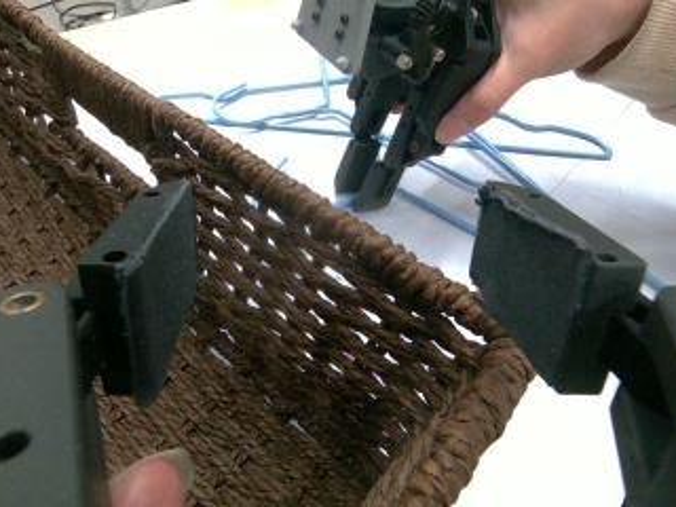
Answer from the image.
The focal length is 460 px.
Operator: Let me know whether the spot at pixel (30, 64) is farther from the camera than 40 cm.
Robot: No.
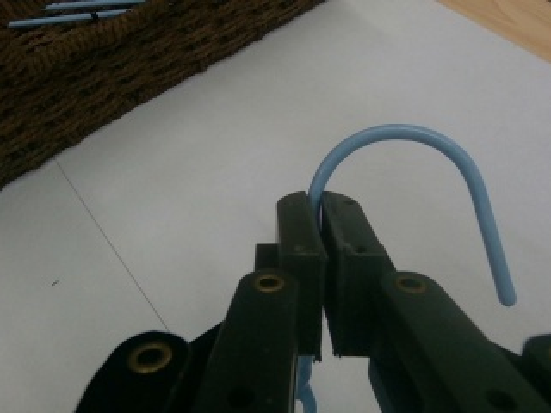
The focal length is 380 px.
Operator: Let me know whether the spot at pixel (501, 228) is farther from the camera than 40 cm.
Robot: No.
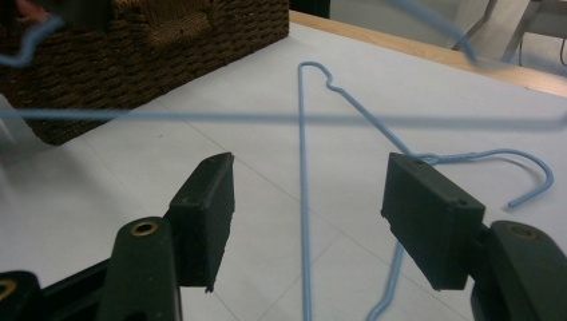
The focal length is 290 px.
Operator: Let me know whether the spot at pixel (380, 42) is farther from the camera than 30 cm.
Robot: Yes.
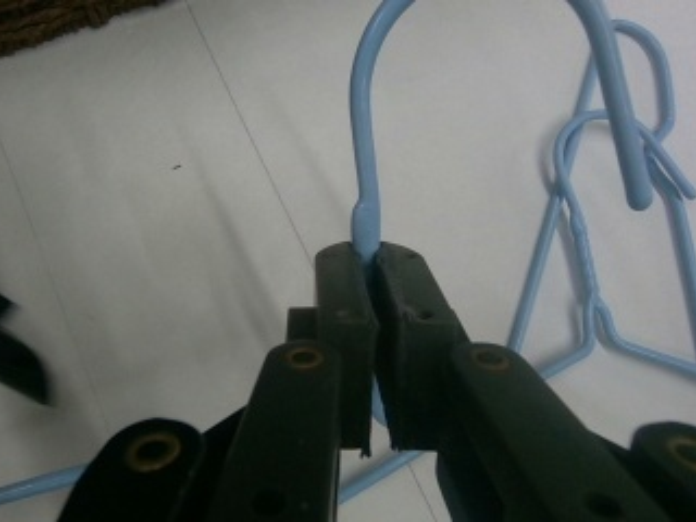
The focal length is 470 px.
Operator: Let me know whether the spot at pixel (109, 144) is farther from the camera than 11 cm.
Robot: Yes.
